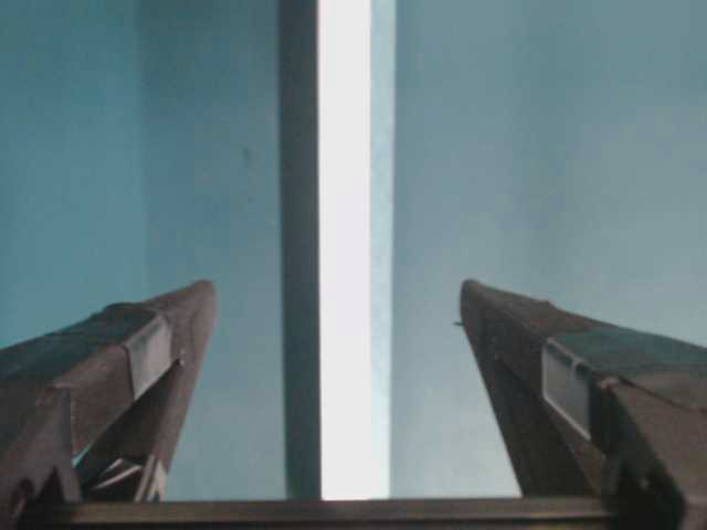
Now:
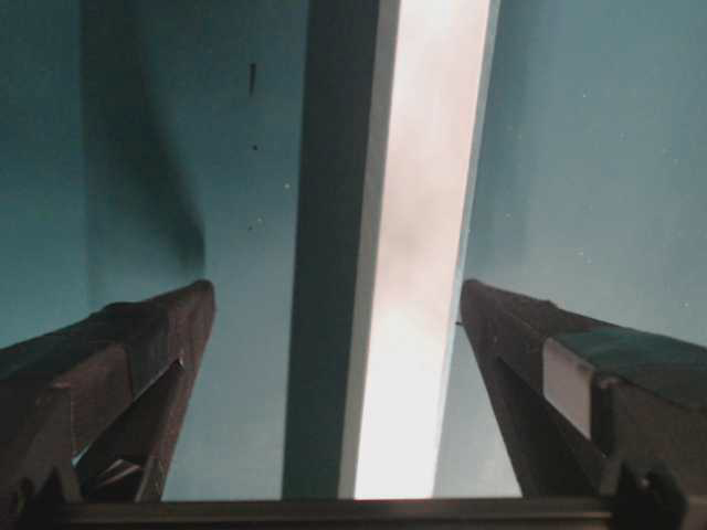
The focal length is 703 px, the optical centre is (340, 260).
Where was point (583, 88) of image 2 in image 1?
[465, 134]
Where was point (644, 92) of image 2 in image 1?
[505, 133]
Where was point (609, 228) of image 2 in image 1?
[495, 225]
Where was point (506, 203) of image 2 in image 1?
[423, 214]
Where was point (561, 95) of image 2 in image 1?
[451, 140]
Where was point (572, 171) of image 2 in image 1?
[465, 189]
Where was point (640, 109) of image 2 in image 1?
[504, 145]
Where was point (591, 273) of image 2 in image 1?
[487, 257]
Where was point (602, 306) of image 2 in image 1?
[498, 280]
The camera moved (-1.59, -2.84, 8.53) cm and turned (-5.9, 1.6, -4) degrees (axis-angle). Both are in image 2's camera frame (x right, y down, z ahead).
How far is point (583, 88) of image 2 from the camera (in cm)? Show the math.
Same point in image 1: (465, 134)
Lens distortion: small
Corrected for the turn = (465, 134) rotated by (5.9, -1.6, 4) degrees = (459, 67)
Disparity in x = 459 − 583 = -124 px
Pixels from centre = 459 − 340 = 119 px
Depth = (focal length × move right − pixels from centre × move ahead) ÷ disparity = (703 × (-1.59) − 119 × 8.53) ÷ (-124) = (-1117.77 − 1015.07) ÷ (-124) = -2132.84 ÷ (-124) = 17.2 cm
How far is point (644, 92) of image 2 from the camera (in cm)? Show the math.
Same point in image 1: (505, 133)
Lens distortion: small
Corrected for the turn = (505, 133) rotated by (5.9, -1.6, 4) degrees = (499, 69)
Disparity in x = 499 − 644 = -145 px
Pixels from centre = 499 − 340 = 159 px
Depth = (focal length × move right − pixels from centre × move ahead) ÷ disparity = (703 × (-1.59) − 159 × 8.53) ÷ (-145) = (-1117.77 − 1356.27) ÷ (-145) = -2474.04 ÷ (-145) = 17.1 cm
